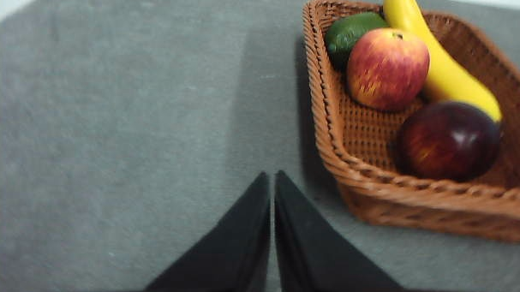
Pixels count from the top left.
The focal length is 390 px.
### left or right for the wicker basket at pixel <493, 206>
right

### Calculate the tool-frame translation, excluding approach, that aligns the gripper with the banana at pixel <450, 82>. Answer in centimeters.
right: 15.7; down: 4.5

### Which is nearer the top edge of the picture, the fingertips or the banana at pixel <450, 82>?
the banana at pixel <450, 82>

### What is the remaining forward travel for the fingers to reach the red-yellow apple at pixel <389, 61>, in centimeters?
20.5

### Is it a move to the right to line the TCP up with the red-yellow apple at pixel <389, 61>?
yes

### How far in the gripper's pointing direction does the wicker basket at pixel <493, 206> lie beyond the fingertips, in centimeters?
7.0

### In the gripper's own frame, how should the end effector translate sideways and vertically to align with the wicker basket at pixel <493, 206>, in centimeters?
right: 11.8; down: 6.2

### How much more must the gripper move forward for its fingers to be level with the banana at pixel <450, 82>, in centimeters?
22.3

